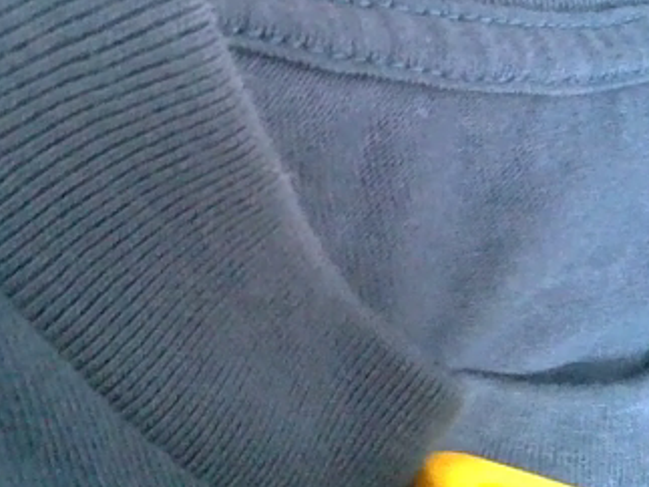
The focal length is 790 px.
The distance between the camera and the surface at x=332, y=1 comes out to 8.9 cm.
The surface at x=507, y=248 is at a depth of 11.1 cm.
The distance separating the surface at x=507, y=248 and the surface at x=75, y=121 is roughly 6.7 cm.
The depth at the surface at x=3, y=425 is 6.0 cm.
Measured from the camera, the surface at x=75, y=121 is 6.2 cm away.
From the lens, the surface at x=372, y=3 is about 9.1 cm away.
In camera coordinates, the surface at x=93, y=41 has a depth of 6.2 cm.
